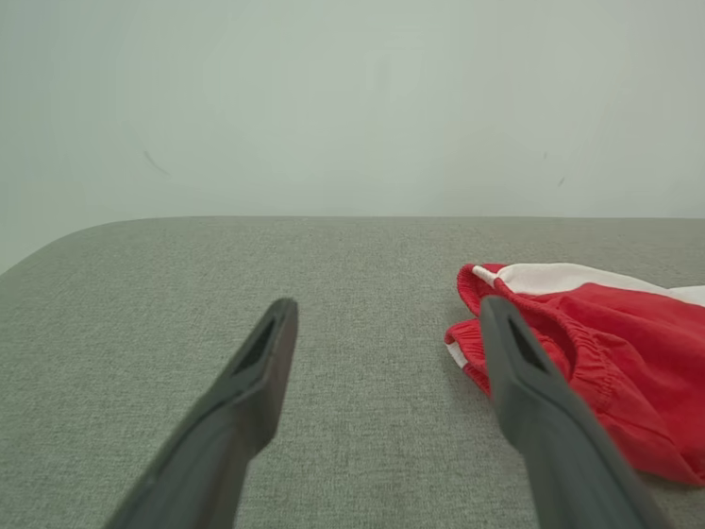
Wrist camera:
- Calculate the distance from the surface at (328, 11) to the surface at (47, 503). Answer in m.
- Roughly 0.512 m.
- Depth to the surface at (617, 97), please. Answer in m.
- Roughly 0.553 m.
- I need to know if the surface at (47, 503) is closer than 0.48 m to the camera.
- Yep.
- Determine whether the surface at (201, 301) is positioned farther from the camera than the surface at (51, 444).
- Yep.
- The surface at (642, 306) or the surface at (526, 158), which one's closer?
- The surface at (642, 306).
